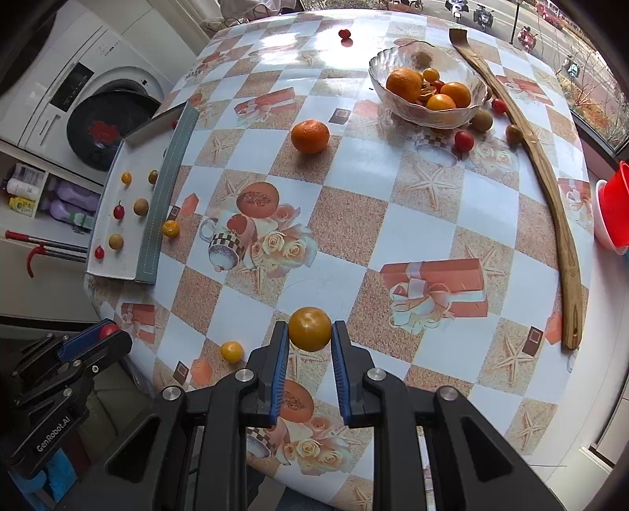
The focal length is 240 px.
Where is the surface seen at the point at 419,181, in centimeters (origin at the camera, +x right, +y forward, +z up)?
(10.4, 20.0, 8.2)

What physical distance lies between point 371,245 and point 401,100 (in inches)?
5.51

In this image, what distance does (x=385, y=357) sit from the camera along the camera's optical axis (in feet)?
0.615

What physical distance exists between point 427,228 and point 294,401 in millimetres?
198

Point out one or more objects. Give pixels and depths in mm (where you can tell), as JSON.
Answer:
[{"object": "orange-yellow tomato", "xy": [309, 328], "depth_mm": 111}, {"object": "long wooden strip", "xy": [551, 188]}]

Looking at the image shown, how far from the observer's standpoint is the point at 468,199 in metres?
0.183

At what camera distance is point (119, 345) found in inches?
4.88

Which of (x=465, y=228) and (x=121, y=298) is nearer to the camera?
(x=465, y=228)

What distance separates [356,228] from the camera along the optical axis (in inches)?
8.34

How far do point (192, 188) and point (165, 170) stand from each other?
54 mm

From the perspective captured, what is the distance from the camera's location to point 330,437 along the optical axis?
0.605ft

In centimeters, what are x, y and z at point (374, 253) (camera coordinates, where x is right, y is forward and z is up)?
(5.7, 20.4, 1.3)

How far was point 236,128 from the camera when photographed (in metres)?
0.279

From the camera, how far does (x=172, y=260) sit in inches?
10.79

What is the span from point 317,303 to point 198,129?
0.323m

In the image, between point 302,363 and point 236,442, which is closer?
point 236,442

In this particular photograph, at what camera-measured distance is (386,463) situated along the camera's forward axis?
0.040 meters
